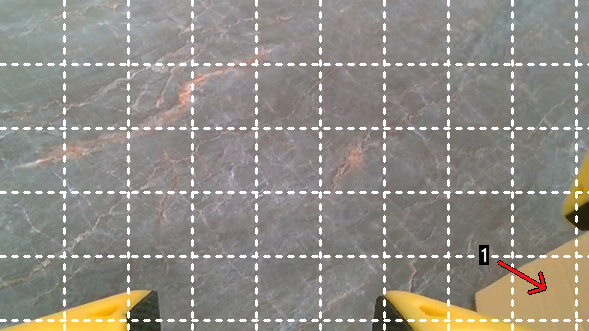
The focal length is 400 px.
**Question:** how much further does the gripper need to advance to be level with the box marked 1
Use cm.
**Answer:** about 6.1 centimeters

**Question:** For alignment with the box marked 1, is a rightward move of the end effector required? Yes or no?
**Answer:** yes

